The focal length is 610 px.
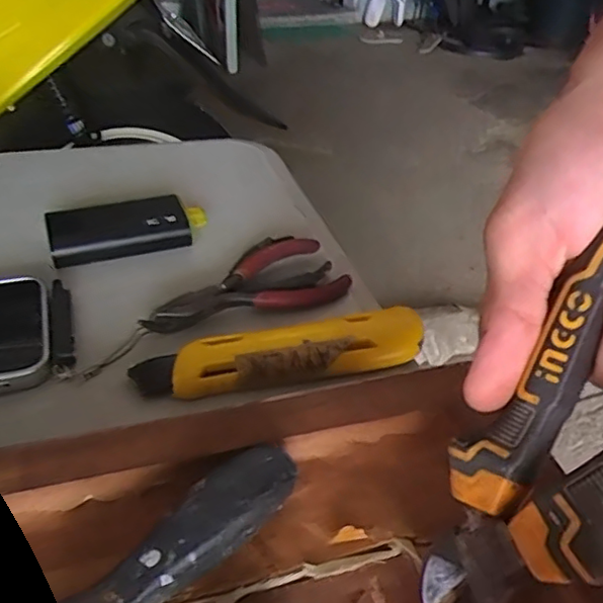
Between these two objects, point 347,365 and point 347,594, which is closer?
point 347,594

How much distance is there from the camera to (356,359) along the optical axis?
11.81 inches

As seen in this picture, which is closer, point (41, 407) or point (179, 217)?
point (41, 407)

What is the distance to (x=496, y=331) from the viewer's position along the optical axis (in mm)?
182

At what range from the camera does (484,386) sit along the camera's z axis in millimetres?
182

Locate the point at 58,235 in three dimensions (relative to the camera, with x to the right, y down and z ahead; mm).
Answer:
(-148, -40, 375)

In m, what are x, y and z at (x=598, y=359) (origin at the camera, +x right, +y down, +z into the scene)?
(0.087, 0.017, 0.181)

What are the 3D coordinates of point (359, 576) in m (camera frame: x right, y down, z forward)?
(0.018, 0.087, 0.194)

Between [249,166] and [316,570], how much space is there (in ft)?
1.138

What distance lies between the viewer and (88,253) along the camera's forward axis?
0.363m

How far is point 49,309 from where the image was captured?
1.079 ft

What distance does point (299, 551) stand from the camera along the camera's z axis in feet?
0.662

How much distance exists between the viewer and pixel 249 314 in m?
0.338

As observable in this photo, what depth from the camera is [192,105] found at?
1.295 m

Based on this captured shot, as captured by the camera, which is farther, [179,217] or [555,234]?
[179,217]

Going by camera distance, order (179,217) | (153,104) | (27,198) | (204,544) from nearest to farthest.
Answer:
(204,544)
(179,217)
(27,198)
(153,104)

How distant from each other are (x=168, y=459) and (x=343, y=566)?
0.228 feet

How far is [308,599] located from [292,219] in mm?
273

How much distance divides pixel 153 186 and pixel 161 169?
0.094 feet

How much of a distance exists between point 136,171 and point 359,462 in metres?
0.311

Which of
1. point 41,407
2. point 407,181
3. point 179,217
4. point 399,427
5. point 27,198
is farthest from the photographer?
point 407,181

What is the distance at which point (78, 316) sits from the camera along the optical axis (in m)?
0.327

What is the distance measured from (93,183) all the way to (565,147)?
348mm
